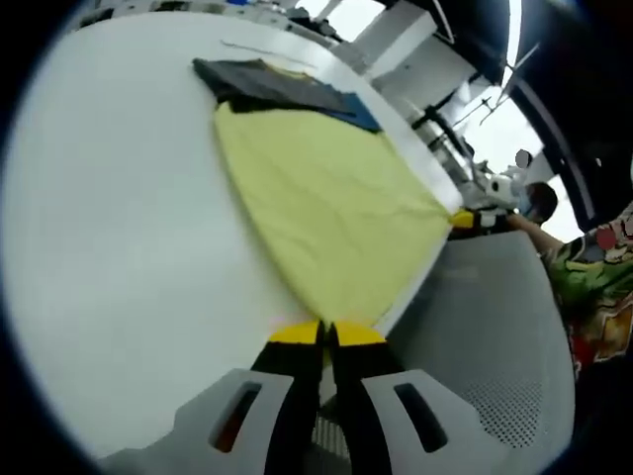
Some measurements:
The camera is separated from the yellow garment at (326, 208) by 7 in.
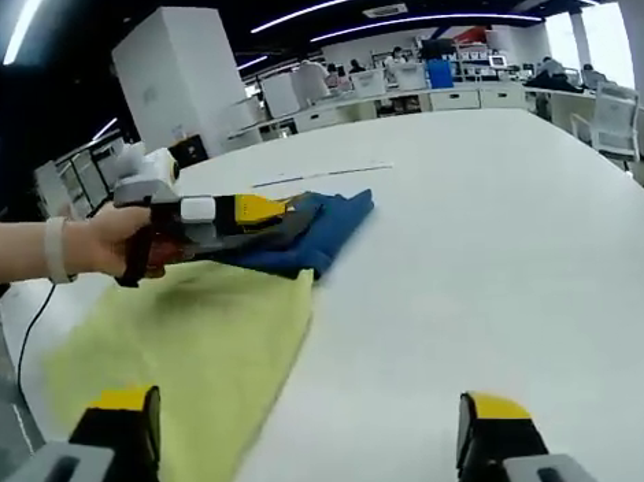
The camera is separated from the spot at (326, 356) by 7 in.
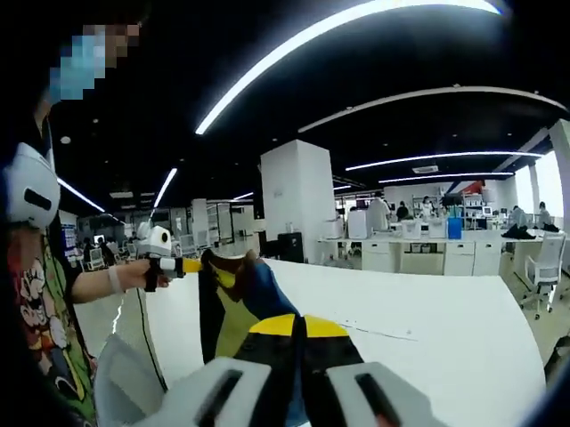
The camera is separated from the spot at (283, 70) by 64 in.
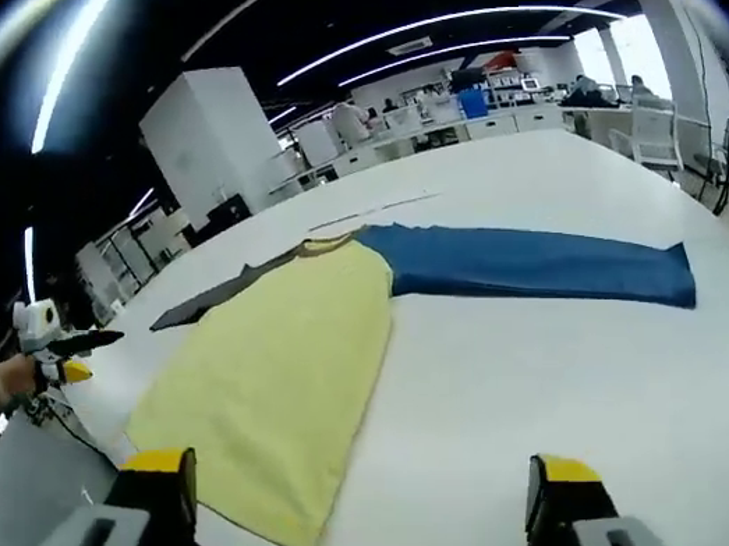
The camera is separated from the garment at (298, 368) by 9 in.
